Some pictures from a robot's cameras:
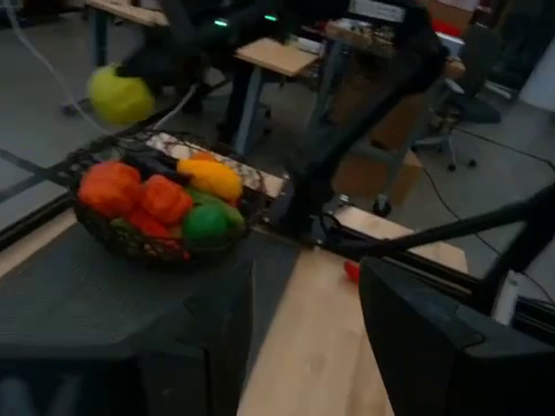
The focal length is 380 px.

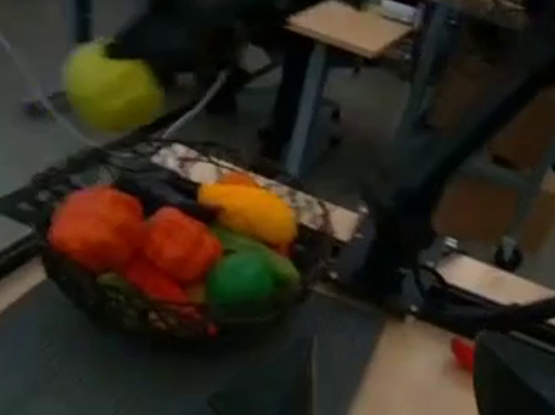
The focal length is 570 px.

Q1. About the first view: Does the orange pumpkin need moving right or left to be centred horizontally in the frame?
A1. right

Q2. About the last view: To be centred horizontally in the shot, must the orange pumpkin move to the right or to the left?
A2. right

